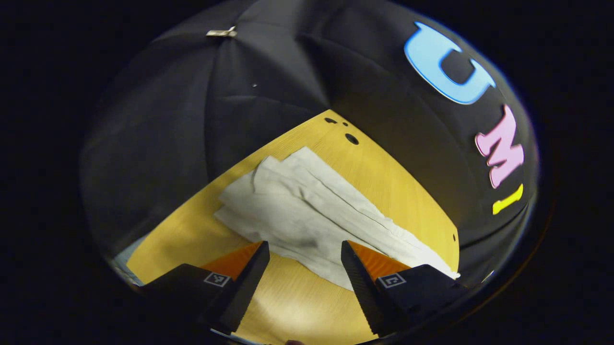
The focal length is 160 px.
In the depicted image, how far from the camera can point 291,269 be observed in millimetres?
140

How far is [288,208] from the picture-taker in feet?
0.62

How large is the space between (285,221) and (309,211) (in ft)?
0.13

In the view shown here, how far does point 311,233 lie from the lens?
0.18 metres

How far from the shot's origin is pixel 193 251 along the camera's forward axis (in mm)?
99

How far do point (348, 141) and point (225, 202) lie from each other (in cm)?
37.6

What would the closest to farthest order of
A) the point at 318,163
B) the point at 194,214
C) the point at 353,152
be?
the point at 194,214, the point at 318,163, the point at 353,152

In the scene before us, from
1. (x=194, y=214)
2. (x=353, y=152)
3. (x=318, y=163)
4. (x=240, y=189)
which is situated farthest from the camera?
(x=353, y=152)

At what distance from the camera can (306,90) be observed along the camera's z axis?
18.08 inches

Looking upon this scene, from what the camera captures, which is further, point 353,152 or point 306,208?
point 353,152

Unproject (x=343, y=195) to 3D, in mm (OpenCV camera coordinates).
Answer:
(63, 39, 260)

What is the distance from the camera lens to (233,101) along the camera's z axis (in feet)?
1.31

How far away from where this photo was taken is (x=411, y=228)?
0.31m

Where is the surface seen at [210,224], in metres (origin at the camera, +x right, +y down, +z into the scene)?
(-0.098, 0.056, 0.127)

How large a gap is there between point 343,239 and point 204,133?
48.2 centimetres

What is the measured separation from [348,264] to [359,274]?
0.103ft

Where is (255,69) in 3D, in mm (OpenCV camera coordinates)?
(-160, -375, 346)

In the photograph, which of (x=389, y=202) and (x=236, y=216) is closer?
(x=236, y=216)

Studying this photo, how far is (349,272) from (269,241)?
0.09 metres

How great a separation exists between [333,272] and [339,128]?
43.4cm

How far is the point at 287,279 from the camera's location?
12.9 cm

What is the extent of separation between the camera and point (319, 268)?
0.15 m

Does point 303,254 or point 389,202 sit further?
point 389,202
